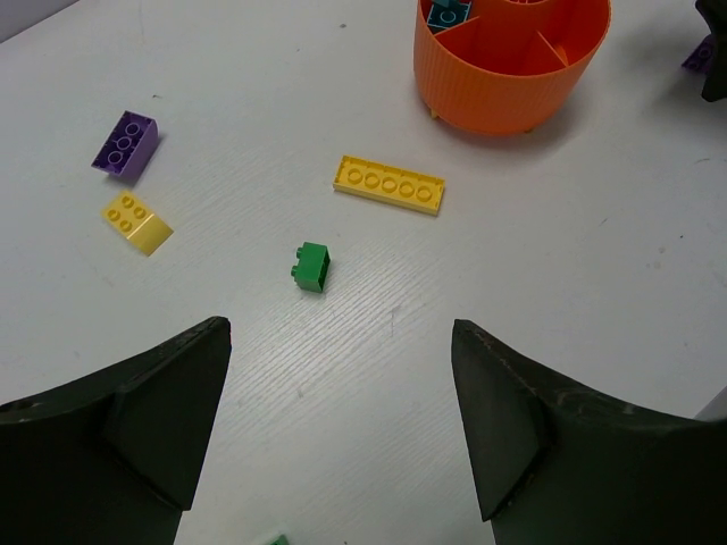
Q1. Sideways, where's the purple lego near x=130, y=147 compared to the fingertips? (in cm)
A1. 20.2 centimeters left.

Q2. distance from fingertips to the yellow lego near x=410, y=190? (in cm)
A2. Around 27.1 centimeters, I'd say.

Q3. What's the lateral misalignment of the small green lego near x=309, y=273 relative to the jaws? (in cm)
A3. 3.1 centimeters left, roughly.

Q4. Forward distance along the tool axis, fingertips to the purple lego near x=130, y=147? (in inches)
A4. 10.4 inches more.

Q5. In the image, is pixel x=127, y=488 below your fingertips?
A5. Yes.

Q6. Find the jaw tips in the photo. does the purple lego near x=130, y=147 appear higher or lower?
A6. The purple lego near x=130, y=147 is higher in the photo.

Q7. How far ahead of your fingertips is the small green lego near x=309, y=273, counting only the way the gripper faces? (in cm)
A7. I'd say 14.3 centimeters.

